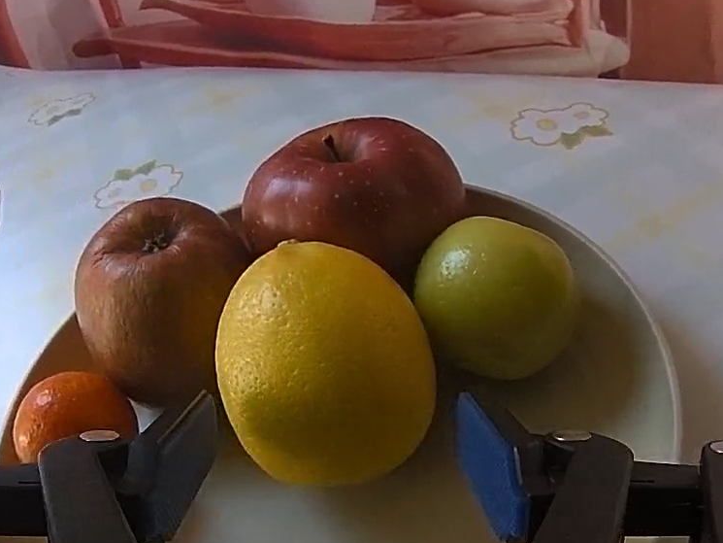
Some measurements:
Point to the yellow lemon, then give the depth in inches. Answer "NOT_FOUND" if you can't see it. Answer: (327,360), 6 in
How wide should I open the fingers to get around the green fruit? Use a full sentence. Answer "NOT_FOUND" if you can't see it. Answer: The span of the green fruit from edge to edge is 2 in.
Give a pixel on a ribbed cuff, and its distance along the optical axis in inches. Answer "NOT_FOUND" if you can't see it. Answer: NOT_FOUND
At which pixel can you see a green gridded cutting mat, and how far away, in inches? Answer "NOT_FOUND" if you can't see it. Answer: NOT_FOUND
